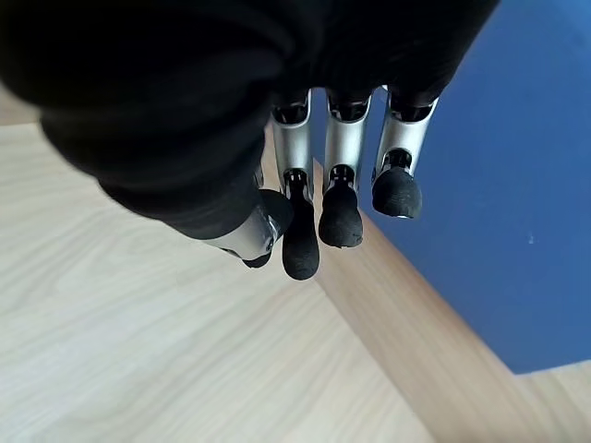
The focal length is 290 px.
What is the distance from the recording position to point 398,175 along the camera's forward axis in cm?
12.1

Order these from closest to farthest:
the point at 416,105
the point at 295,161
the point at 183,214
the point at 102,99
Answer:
the point at 102,99, the point at 183,214, the point at 416,105, the point at 295,161

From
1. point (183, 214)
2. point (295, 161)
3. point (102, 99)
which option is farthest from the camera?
point (295, 161)

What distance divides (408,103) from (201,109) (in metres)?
0.090

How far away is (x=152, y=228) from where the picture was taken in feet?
1.071

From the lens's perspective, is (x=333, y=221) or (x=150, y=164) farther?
(x=333, y=221)

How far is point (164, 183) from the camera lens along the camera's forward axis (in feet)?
0.172

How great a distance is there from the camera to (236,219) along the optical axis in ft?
0.264

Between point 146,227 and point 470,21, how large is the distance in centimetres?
32.7

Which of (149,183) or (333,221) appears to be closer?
(149,183)

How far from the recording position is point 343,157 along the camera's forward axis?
0.445 ft

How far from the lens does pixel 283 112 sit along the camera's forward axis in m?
0.118

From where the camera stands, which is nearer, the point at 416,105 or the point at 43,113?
the point at 43,113

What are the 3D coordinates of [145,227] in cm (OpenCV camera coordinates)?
(-15.1, -0.8, 32.4)

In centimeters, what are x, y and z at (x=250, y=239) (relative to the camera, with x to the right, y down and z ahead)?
(-1.0, 0.2, 9.9)

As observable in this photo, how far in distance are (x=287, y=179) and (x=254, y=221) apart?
0.054 meters

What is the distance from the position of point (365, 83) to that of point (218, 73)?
0.153 ft

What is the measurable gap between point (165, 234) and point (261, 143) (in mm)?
294

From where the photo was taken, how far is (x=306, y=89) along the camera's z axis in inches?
3.06

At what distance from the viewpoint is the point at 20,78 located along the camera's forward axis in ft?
0.126

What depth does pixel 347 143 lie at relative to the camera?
130mm

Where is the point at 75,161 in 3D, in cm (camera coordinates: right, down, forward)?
(-3.4, -1.2, 4.8)
